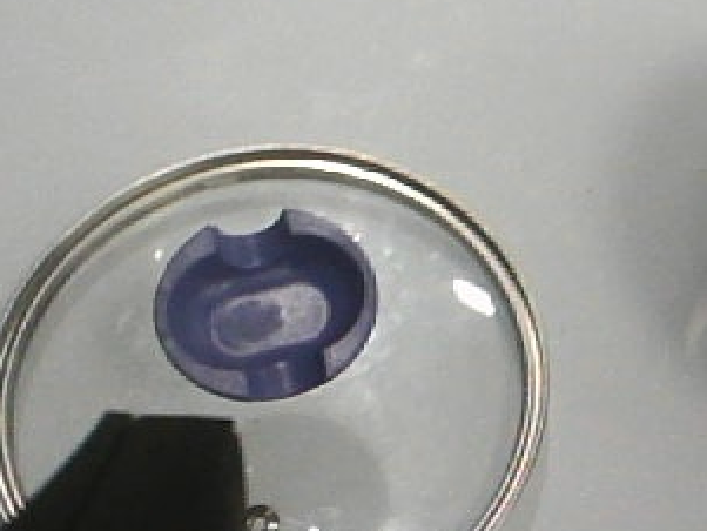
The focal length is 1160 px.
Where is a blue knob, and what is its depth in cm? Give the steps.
Location: (266, 313)
Edge pixels: (156, 330), (374, 285)
Apparent size = sqrt((374 - 156)**2 + (330 - 285)**2) = 223 px
Actual size ~ 6.0 cm
Distance = focal length * actual size / apparent size = 1160 * 6.0 / 223 = 31.2 cm
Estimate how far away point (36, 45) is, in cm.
43.1
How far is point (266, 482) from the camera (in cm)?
35.4
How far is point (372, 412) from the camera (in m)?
0.370
